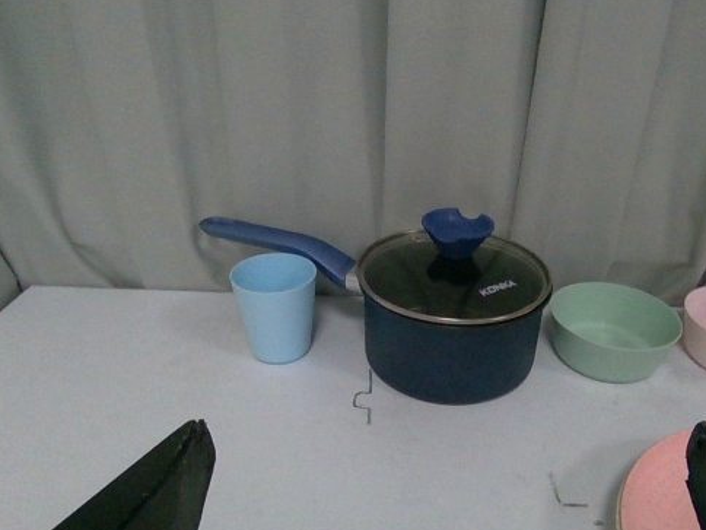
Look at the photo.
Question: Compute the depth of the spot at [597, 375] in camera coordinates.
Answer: about 513 mm

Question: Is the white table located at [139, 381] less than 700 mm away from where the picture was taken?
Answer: yes

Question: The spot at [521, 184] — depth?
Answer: about 548 mm

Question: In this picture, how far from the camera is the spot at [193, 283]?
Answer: about 650 mm

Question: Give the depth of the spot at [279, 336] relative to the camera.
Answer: about 525 mm

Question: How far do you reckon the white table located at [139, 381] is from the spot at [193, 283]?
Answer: about 149 mm

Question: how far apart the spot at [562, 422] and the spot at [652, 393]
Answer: about 100 mm

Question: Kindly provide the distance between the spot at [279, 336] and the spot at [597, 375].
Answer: about 291 mm

